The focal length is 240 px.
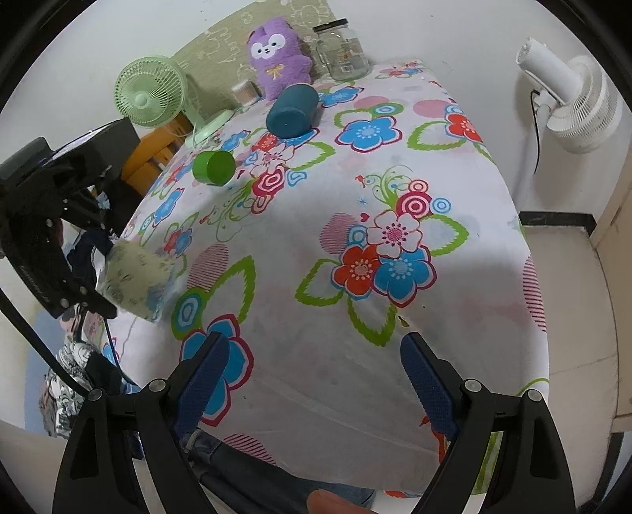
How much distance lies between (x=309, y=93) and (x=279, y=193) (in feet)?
0.640

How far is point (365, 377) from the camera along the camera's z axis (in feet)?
0.419

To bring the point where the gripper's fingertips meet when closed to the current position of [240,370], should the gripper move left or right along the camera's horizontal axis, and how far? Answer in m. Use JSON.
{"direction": "left", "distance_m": 0.055}

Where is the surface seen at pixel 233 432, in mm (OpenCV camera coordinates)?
(-57, 114, 136)

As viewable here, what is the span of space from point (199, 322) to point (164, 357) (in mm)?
60

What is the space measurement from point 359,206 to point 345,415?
15.6 centimetres

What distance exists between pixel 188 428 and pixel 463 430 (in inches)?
3.45

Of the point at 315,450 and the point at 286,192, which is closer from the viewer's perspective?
the point at 315,450

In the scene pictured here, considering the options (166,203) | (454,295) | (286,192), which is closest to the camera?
(454,295)

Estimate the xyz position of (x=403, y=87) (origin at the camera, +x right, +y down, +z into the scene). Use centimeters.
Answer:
(14.5, -29.6, 29.4)

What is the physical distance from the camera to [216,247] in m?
0.245

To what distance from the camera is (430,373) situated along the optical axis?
80mm

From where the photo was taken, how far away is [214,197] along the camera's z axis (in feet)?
1.019

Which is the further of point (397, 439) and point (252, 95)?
point (252, 95)

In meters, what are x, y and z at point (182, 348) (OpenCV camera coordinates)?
(-0.123, 0.073, 0.193)

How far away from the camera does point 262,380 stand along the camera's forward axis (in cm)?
15.0

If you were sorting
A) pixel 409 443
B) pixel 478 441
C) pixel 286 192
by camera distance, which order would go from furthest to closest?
1. pixel 286 192
2. pixel 409 443
3. pixel 478 441

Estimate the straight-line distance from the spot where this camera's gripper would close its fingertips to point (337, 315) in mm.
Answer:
30

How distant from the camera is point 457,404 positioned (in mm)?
61

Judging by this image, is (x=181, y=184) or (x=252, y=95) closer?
(x=181, y=184)

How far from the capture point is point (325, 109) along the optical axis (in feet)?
1.087

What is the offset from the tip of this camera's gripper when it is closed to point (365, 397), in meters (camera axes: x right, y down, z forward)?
(0.027, 0.036, -0.007)

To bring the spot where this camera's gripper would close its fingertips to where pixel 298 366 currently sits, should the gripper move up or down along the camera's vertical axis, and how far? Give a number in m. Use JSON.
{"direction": "down", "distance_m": 0.025}

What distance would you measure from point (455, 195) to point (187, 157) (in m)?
0.604

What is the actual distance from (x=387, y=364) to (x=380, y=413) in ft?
0.095

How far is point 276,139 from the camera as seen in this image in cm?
32.7

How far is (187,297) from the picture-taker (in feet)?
0.735
